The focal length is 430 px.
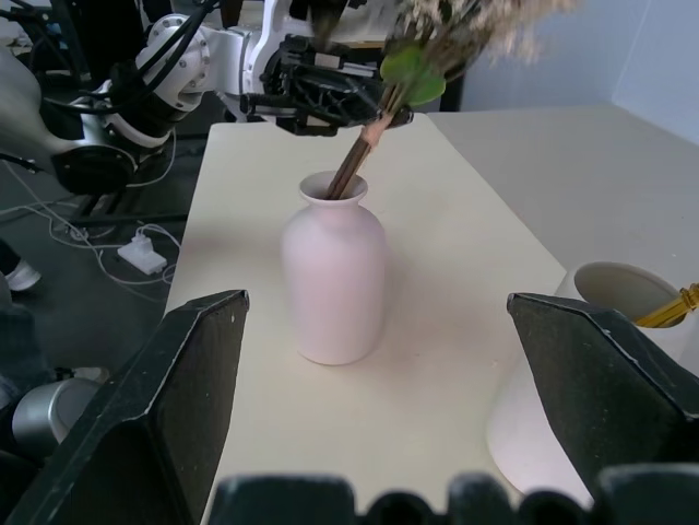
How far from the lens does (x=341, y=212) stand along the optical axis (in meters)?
0.265

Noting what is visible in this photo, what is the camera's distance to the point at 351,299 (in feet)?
0.952

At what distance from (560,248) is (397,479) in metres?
0.313

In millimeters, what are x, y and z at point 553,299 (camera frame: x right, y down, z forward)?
(44, 8, 91)

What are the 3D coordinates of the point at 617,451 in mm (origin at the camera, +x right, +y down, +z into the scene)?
(43, 30, 68)

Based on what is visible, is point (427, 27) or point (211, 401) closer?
point (211, 401)

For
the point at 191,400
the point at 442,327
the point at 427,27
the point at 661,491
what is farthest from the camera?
the point at 442,327

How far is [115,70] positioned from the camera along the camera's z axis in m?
0.330

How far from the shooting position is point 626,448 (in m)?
0.066

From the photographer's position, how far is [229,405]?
9.0cm

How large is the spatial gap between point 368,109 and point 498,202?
13.19 inches

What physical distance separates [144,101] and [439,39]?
0.244m

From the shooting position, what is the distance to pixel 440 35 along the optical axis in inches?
8.12

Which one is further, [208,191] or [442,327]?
[208,191]

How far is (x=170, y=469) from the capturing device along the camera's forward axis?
0.199ft

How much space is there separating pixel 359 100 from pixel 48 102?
0.261m

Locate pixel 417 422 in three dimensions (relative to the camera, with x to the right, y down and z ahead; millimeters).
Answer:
(49, 108, 291)

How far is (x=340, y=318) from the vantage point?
0.981ft

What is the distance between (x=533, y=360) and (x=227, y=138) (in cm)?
67.5

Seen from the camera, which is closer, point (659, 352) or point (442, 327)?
point (659, 352)

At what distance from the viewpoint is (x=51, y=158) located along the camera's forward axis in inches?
13.59

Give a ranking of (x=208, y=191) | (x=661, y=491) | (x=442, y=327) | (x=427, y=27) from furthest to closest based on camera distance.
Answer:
(x=208, y=191) → (x=442, y=327) → (x=427, y=27) → (x=661, y=491)

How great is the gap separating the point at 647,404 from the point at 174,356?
70mm
